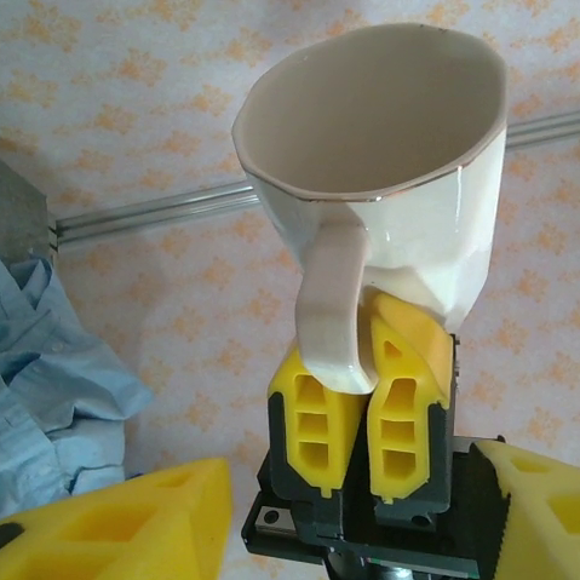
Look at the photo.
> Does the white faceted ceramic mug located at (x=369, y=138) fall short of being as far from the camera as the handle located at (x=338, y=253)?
no
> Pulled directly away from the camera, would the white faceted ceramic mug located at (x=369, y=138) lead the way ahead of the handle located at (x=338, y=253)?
yes
